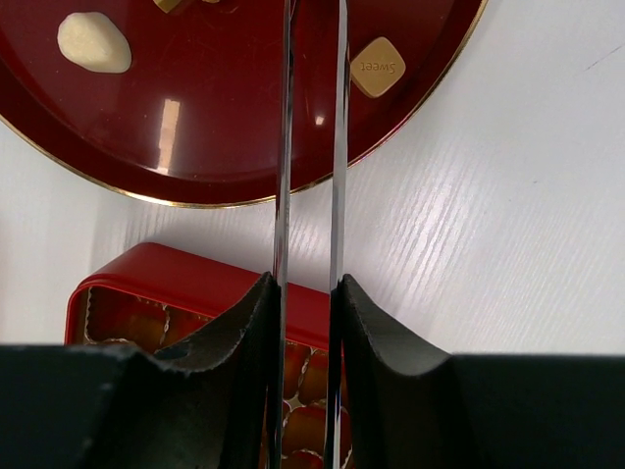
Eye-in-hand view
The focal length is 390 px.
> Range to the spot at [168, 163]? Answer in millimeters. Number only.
231
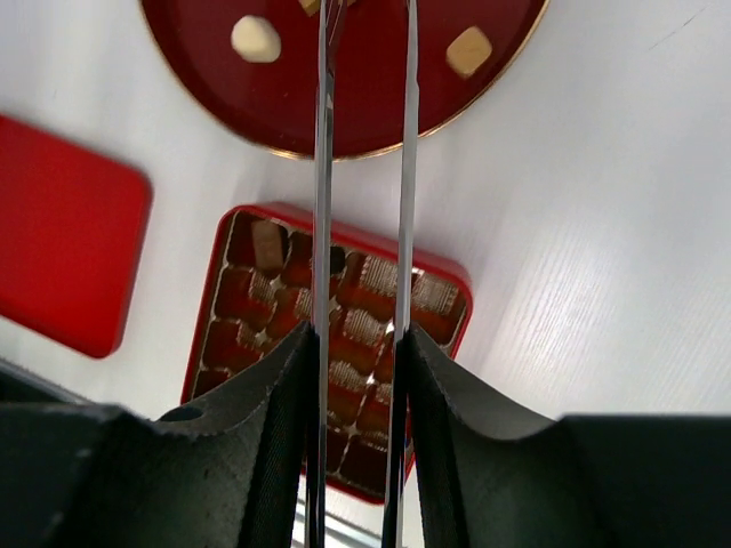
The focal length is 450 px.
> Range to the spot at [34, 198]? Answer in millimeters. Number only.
403
